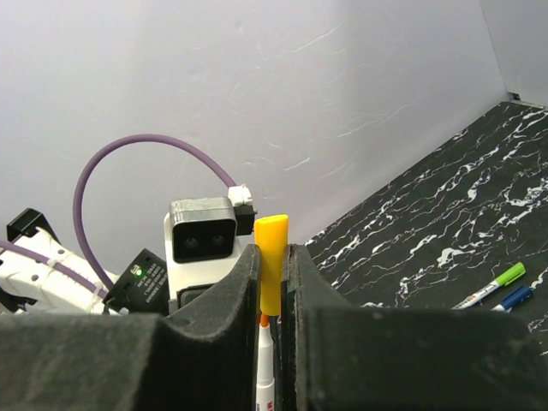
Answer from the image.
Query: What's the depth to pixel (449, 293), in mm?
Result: 507 mm.
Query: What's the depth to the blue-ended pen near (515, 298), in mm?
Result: 437 mm.
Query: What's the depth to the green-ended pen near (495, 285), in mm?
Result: 466 mm.
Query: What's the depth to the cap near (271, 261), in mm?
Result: 140 mm.
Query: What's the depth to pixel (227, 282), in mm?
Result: 101 mm.
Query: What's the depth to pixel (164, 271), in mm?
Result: 316 mm.
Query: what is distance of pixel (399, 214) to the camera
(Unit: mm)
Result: 690 mm.
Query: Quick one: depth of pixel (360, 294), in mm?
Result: 597 mm.
